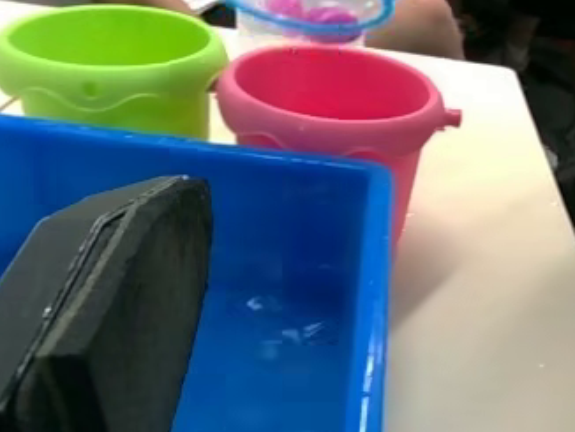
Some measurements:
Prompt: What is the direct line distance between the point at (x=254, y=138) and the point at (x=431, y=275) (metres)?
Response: The vector from the point at (x=254, y=138) to the point at (x=431, y=275) has a length of 0.122 m.

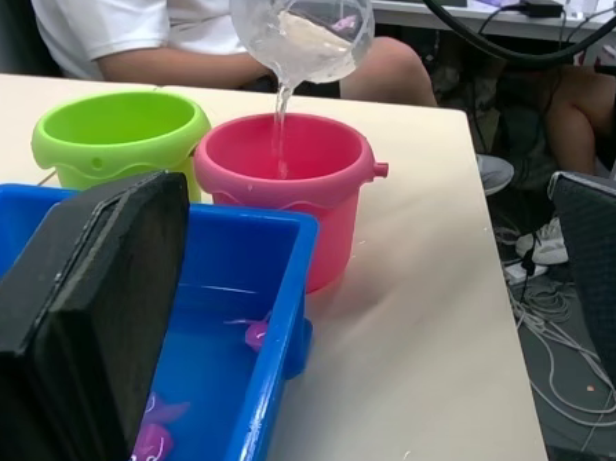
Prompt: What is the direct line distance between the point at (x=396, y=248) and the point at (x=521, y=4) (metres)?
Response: The vector from the point at (x=396, y=248) to the point at (x=521, y=4) has a length of 0.870 m.

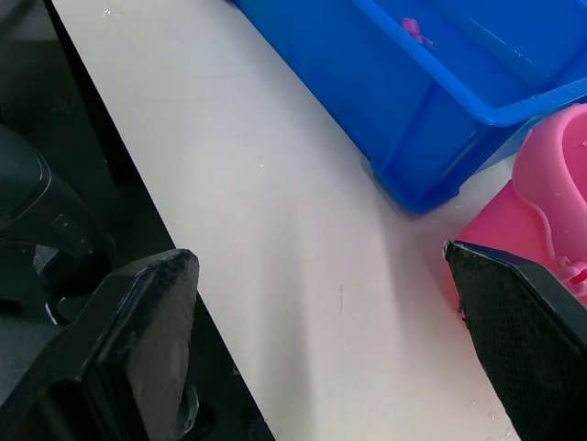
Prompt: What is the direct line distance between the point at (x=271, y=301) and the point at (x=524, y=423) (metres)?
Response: The vector from the point at (x=271, y=301) to the point at (x=524, y=423) has a length of 0.144 m.

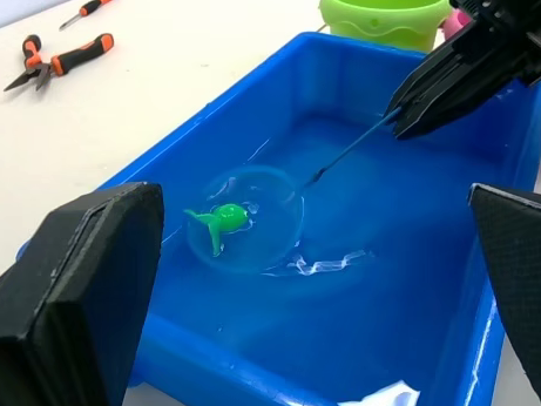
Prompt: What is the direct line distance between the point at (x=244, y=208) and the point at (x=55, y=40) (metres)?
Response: The vector from the point at (x=244, y=208) to the point at (x=55, y=40) has a length of 0.445 m.

